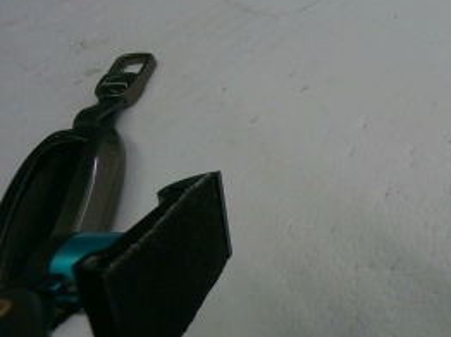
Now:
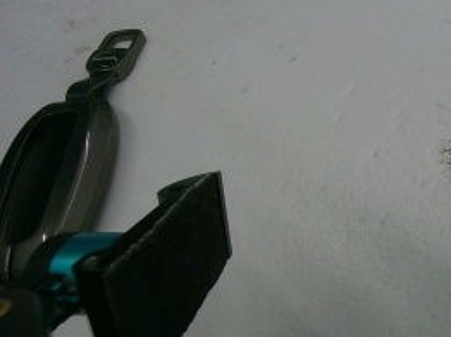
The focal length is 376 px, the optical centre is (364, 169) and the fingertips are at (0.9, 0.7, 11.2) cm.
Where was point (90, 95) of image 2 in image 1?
[97, 123]
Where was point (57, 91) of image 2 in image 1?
[65, 116]
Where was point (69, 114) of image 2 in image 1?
[76, 143]
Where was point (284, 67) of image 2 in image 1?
[295, 97]
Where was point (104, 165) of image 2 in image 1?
[109, 195]
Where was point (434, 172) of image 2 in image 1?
[447, 215]
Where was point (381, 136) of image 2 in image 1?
[392, 174]
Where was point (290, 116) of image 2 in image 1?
[299, 149]
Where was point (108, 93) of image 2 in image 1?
[116, 120]
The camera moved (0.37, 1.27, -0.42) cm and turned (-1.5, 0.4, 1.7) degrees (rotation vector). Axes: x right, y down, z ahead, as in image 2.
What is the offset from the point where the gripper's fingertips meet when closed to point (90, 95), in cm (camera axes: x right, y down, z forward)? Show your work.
Same point in image 1: (97, 123)
Lens distortion: small
With the camera's turn undone = (97, 123) rotated by (1.5, -0.4, -1.7) degrees = (91, 121)
Shift in y = 121 - 95 = 26 px
Pixels from centre = 121 - 169 = -48 px
Depth = (focal length × move down - pixels from centre × move ahead) / shift = (376 × 1.27 - (-48) × (-0.42)) / 26 = (477.52 - 20.16) / 26 = 457.36 / 26 = 17.6 cm
Right of the camera ≈ -13.0 cm
Down from the camera ≈ -3.5 cm
From the fingertips = (right, down, depth) - fingertips = (-13.0, -3.5, 17.6) - (0.9, 0.7, 11.2) = (-13.9, -4.2, 6.4) cm
Between the fingers? no
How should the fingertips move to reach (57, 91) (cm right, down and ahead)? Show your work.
Same point in image 1: (65, 116)
Lens distortion: small
With the camera's turn undone = (65, 116) rotated by (1.5, -0.4, -1.7) degrees = (58, 115)
Shift in y = 115 - 91 = 24 px
Pixels from centre = 115 - 169 = -54 px
Depth = (focal length × move down - pixels from centre × move ahead) / shift = (376 × 1.27 - (-54) × (-0.42)) / 24 = (477.52 - 22.68) / 24 = 454.84 / 24 = 19.0 cm
Right of the camera ≈ -15.7 cm
Down from the camera ≈ -4.0 cm
From the fingertips = (right, down, depth) - fingertips = (-15.7, -4.0, 19.0) - (0.9, 0.7, 11.2) = (-16.6, -4.7, 7.8) cm
Between the fingers? no
